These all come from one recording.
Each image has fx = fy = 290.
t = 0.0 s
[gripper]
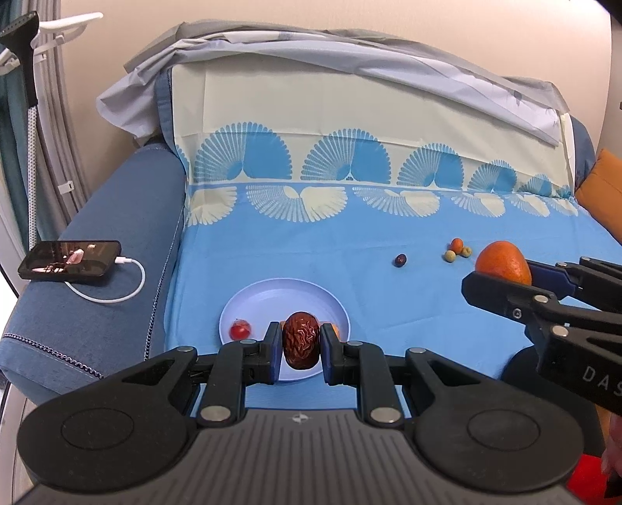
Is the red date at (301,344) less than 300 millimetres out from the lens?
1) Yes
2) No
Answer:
1) Yes
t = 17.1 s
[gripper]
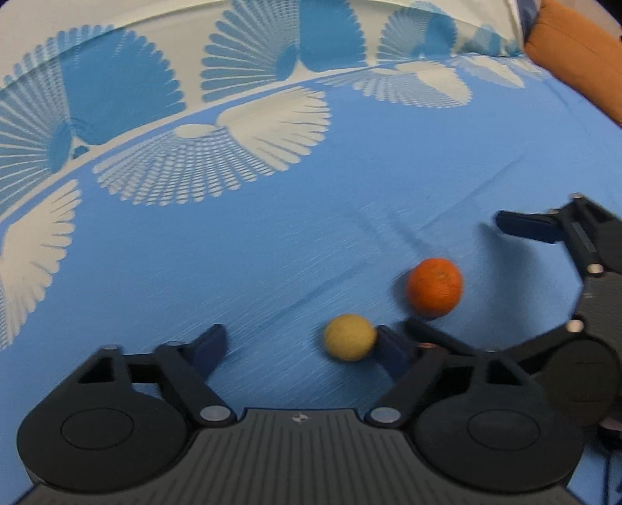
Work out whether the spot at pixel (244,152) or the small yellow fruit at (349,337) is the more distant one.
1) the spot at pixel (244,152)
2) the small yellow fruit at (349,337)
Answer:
1) the spot at pixel (244,152)
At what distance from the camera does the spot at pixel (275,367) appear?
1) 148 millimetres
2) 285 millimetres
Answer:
1) 148 millimetres
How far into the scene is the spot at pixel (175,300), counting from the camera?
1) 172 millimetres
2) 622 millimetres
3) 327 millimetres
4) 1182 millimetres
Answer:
1) 172 millimetres
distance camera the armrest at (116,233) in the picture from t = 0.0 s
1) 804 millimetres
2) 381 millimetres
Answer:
2) 381 millimetres
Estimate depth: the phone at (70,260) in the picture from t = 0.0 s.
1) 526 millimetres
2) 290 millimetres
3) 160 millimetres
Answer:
2) 290 millimetres
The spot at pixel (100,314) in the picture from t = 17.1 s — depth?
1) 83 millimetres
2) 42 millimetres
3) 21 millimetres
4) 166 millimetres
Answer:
4) 166 millimetres
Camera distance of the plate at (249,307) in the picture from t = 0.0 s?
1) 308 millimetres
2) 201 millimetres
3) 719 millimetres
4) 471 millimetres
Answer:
4) 471 millimetres
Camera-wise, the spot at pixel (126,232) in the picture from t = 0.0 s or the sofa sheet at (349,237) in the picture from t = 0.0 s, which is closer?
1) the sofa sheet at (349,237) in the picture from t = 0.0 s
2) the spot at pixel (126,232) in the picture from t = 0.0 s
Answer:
2) the spot at pixel (126,232) in the picture from t = 0.0 s
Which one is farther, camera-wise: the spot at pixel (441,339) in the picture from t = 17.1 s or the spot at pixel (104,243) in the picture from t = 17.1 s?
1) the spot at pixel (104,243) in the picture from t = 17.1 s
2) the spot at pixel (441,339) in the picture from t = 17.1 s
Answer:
1) the spot at pixel (104,243) in the picture from t = 17.1 s
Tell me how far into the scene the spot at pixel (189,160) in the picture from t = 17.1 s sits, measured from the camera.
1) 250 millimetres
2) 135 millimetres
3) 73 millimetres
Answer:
1) 250 millimetres
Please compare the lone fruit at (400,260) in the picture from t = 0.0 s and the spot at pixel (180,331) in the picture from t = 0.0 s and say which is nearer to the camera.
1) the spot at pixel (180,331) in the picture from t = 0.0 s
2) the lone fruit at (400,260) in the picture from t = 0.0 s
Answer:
1) the spot at pixel (180,331) in the picture from t = 0.0 s
